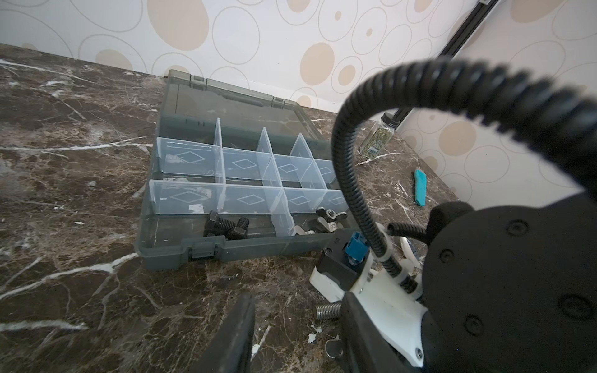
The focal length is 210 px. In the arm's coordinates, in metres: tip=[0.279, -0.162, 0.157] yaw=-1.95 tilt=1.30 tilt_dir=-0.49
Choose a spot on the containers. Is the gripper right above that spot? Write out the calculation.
Containers: at (193, 158)
Where the gripper would land: (229, 365)
Offset right in the image ≈ -0.098 m
Offset up in the image ≈ 0.194 m
Image right, in the arm's axes = (cos(yaw), sin(yaw)) = (cos(-1.95), sin(-1.95)) = (-0.370, -0.929)
Image up, in the arm's axes = (-sin(yaw), cos(yaw)) = (0.929, -0.370)
Move = offset right × image right + offset up × image up = -0.098 × (-0.370, -0.929) + 0.194 × (0.929, -0.370) = (0.216, 0.019) m
New position = tip + move = (0.279, -0.162) + (0.216, 0.019) = (0.495, -0.143) m
Distance to move = √(0.216² + 0.019²) = 0.217 m
Lined up (within 0.02 m)? 0.217 ≥ 0.02, so no
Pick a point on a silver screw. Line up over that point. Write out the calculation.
Silver screw: at (326, 311)
Where the gripper would land: (229, 365)
Offset right in the image ≈ 0.097 m
Offset up in the image ≈ 0.048 m
Image right, in the arm's axes = (cos(yaw), sin(yaw)) = (cos(-1.95), sin(-1.95)) = (-0.370, -0.929)
Image up, in the arm's axes = (-sin(yaw), cos(yaw)) = (0.929, -0.370)
Move = offset right × image right + offset up × image up = 0.097 × (-0.370, -0.929) + 0.048 × (0.929, -0.370) = (0.009, -0.108) m
New position = tip + move = (0.279, -0.162) + (0.009, -0.108) = (0.288, -0.270) m
Distance to move = √(0.009² + (-0.108)²) = 0.108 m
Lined up to begin with (within 0.02 m)? 0.108 ≥ 0.02, so no
